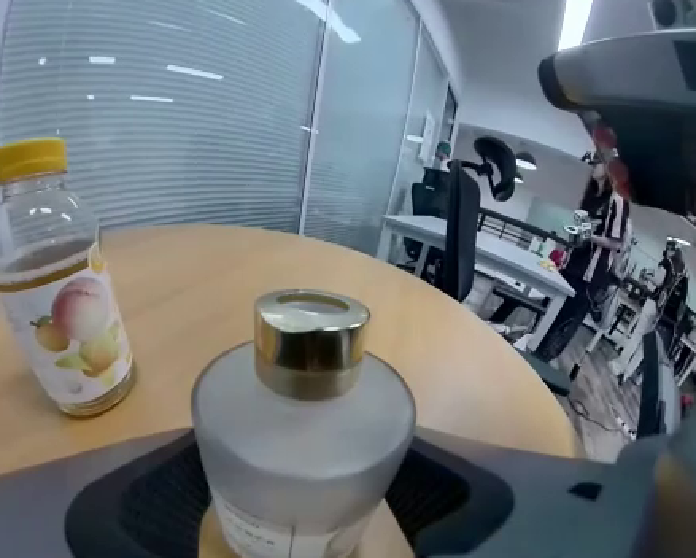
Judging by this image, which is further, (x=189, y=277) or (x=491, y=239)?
(x=491, y=239)

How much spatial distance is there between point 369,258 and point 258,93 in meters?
0.72

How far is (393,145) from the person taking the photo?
172.3 centimetres

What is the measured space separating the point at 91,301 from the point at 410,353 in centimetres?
27.2

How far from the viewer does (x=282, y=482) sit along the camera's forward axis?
4.0 centimetres

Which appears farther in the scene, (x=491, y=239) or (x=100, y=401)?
(x=491, y=239)

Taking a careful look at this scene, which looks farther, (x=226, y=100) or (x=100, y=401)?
(x=226, y=100)

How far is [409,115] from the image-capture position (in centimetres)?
180.0

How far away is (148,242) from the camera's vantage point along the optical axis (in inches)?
15.83

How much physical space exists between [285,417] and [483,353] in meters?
0.30

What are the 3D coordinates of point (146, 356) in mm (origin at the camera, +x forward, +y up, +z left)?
(153, -64, 170)

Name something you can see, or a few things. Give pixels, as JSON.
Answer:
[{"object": "frosted glass bottle", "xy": [299, 453]}, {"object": "yellow-capped juice bottle", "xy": [61, 286]}]

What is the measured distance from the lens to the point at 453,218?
0.59m

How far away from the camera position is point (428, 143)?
241.8 cm

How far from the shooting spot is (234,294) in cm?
28.1

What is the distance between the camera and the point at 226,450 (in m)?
0.04

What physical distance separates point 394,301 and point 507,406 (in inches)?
8.03

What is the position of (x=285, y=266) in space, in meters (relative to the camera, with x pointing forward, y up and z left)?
(0.404, 0.023, 0.107)
